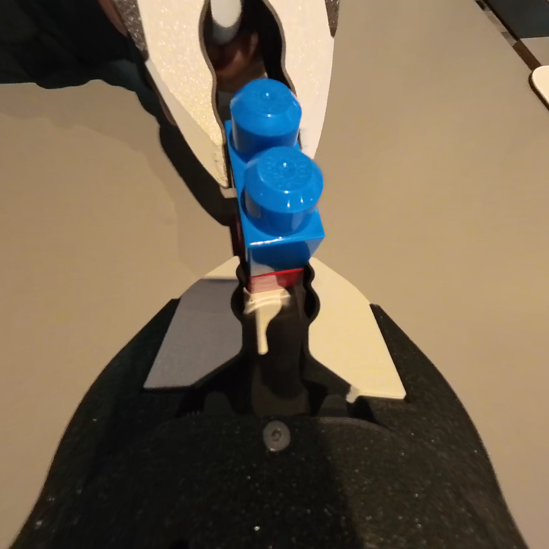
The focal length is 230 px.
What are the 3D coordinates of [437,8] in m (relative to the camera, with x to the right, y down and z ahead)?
(0.202, -0.329, 0.285)

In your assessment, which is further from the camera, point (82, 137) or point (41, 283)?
point (82, 137)

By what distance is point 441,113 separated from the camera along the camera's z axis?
0.228 meters

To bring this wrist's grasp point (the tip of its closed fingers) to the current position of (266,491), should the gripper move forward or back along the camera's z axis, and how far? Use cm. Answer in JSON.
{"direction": "back", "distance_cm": 10.2}

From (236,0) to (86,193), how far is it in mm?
152

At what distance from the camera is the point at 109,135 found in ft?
0.612

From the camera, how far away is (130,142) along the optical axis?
18.6cm

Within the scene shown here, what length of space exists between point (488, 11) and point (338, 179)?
356 millimetres

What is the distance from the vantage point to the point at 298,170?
73 millimetres

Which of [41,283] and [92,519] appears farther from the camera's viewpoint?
[41,283]

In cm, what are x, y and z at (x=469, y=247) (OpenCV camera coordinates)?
(15.5, -2.1, 18.3)

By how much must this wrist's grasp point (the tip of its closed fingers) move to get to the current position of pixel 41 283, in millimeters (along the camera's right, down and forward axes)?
(-149, 16, 4)

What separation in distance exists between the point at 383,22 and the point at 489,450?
419 mm

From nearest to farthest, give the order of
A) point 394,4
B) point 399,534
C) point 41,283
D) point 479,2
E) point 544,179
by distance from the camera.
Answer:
point 399,534
point 41,283
point 544,179
point 394,4
point 479,2

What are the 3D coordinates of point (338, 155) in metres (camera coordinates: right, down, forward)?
(0.056, -0.104, 0.201)

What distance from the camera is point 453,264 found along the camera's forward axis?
177 mm

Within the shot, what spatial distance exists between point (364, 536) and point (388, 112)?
0.287m

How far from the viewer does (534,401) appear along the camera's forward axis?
0.494 feet

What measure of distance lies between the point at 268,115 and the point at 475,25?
1.323ft

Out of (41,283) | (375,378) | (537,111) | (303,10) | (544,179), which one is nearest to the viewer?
(375,378)

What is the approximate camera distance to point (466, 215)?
0.192 meters

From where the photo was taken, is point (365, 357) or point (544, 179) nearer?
point (365, 357)

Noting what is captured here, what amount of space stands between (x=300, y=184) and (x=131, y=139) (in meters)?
0.188

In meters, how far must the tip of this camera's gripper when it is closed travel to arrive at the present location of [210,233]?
0.056

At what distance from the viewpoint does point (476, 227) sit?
0.190m

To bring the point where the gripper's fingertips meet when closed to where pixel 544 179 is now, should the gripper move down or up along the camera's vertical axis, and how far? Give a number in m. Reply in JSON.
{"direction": "up", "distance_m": 0.076}

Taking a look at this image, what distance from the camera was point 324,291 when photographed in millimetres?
96
